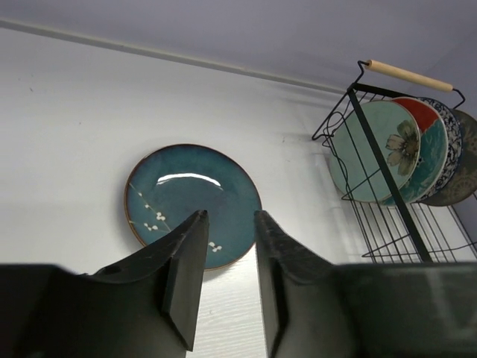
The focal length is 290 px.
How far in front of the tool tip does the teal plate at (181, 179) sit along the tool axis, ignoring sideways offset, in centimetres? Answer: 21.7 cm
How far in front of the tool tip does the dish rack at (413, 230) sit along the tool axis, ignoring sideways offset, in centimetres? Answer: 12.2 cm
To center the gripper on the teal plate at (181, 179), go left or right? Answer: left
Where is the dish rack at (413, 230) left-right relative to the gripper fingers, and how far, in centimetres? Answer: right by 25.0 cm
